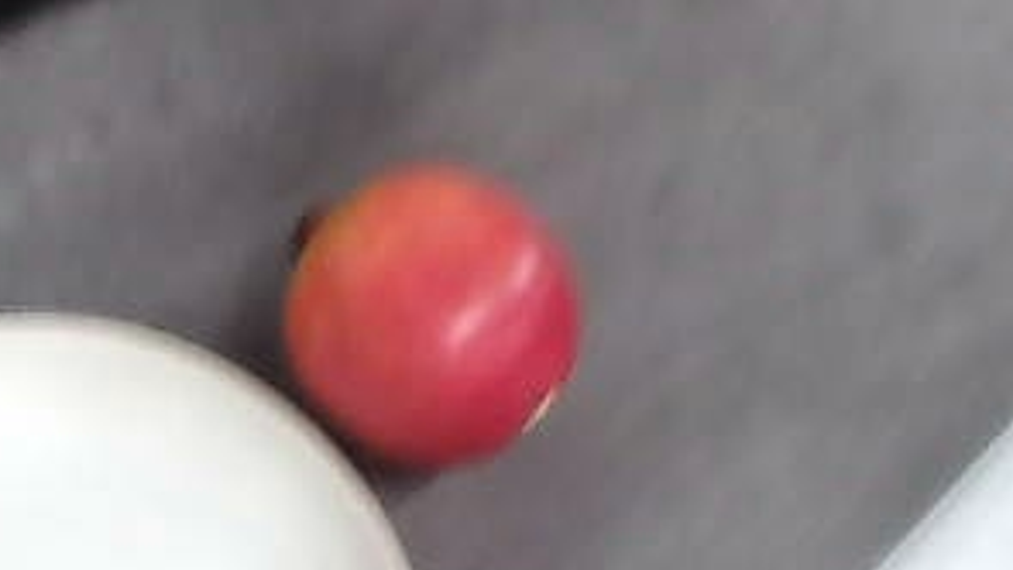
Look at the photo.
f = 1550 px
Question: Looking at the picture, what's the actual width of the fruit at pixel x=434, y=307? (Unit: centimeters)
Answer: 8.0 cm

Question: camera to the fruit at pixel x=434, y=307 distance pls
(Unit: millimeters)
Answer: 409 mm

